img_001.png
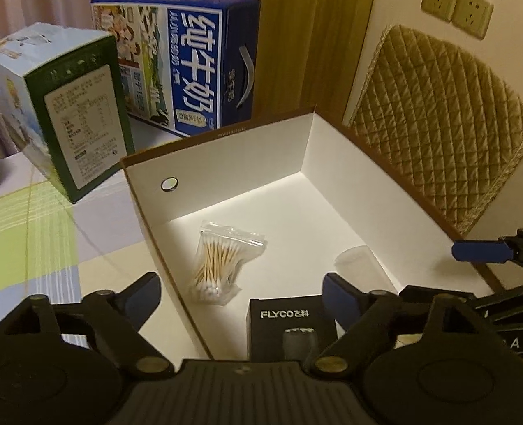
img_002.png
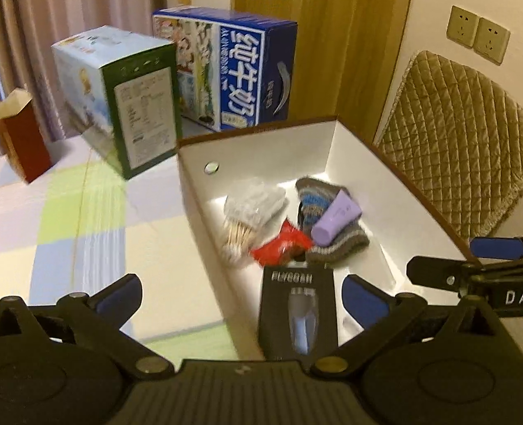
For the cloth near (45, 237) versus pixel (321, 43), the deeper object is pixel (321, 43).
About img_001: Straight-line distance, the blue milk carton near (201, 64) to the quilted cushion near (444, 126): 50.5 centimetres.
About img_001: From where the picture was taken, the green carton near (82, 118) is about 31.1 centimetres away.
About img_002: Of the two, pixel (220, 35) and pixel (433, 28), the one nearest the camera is pixel (220, 35).
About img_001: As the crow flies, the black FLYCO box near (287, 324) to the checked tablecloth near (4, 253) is 36.5 centimetres.
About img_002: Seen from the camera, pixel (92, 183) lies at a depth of 45.3 centimetres.
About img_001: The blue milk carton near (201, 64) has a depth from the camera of 35.9 centimetres.
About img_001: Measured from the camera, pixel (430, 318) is 7.6 centimetres away.
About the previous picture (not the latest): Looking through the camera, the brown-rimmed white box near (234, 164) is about 35.5 centimetres away.
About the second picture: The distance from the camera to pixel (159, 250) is 38.3 centimetres.
